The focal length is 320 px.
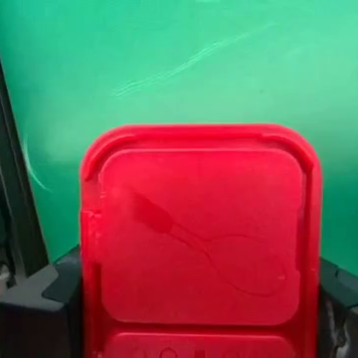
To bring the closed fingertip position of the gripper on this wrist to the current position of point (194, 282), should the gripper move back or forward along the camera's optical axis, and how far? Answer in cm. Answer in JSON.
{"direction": "back", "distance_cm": 4.7}

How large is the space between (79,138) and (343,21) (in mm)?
129

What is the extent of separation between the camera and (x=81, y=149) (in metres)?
0.164

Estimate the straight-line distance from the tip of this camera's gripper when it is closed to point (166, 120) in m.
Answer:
0.067

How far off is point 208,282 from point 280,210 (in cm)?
1.9

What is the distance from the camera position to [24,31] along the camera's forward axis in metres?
0.166

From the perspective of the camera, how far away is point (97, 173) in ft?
0.207

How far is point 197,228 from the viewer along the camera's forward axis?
63 mm

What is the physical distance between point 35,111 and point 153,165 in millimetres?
132

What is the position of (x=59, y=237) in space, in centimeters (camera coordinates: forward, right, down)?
(16.7, -6.5, 3.2)

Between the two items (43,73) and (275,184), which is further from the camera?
(43,73)

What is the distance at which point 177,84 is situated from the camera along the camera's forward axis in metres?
0.154

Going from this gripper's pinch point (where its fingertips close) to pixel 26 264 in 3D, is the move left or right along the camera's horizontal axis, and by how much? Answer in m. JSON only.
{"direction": "left", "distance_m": 0.073}

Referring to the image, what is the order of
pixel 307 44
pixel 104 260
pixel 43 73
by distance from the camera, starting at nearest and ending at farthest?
pixel 104 260 → pixel 307 44 → pixel 43 73

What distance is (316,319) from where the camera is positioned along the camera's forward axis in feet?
0.210

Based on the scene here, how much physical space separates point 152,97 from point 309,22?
7.4 centimetres

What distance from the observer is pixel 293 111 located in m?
0.146

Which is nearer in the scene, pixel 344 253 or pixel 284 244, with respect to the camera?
pixel 284 244

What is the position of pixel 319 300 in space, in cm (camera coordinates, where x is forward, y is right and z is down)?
(6.4, 2.6, 2.3)

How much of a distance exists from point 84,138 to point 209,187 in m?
0.117

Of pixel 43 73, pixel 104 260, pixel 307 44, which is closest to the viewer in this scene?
pixel 104 260

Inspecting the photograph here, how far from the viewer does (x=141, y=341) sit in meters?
0.064

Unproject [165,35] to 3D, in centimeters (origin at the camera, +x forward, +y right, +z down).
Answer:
(15.4, -0.7, -6.8)

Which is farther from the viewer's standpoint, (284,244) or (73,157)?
(73,157)

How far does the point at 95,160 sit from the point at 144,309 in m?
0.031

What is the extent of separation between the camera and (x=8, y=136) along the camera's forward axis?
0.528 feet

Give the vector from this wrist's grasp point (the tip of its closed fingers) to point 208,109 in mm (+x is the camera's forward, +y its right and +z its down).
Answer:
(42, 16, -52)
